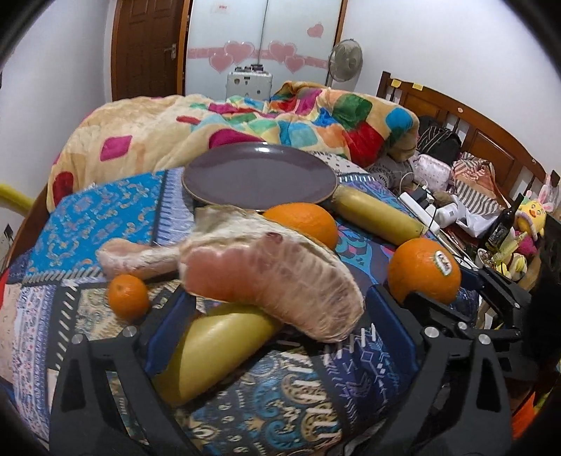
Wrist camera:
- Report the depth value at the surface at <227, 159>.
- approximately 29.6 cm
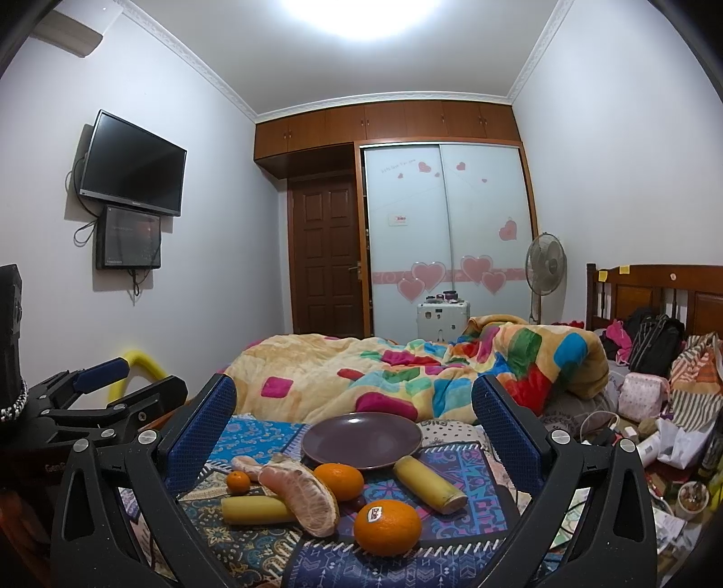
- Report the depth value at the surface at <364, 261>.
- approximately 228.0 cm
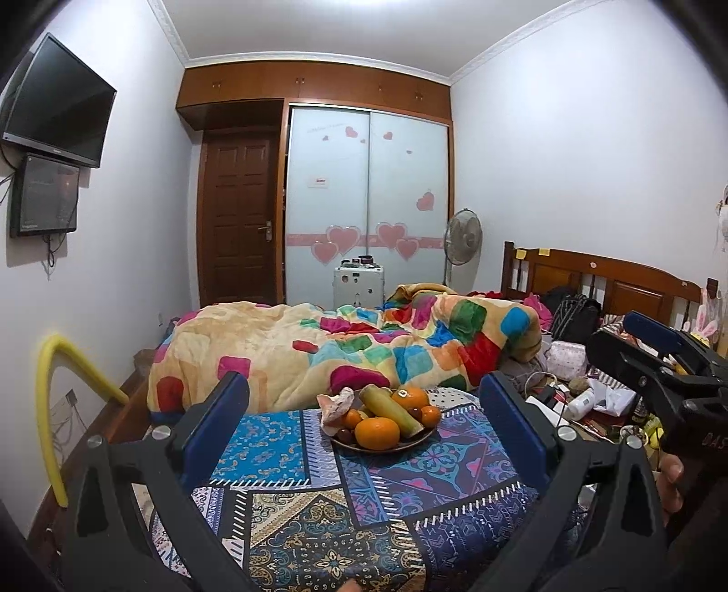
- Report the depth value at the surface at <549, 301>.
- approximately 125.3 cm
